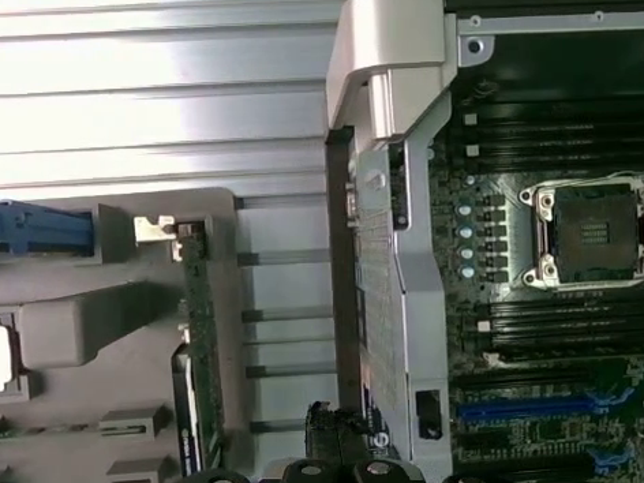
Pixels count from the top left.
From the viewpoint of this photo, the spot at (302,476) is 10.4 cm away.
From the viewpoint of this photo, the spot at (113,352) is 36.7 cm away.
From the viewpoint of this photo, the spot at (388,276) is 24.2 cm away.
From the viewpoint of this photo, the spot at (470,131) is 35.6 cm away.
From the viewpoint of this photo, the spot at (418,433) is 21.3 cm away.
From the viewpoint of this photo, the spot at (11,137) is 37.1 cm away.
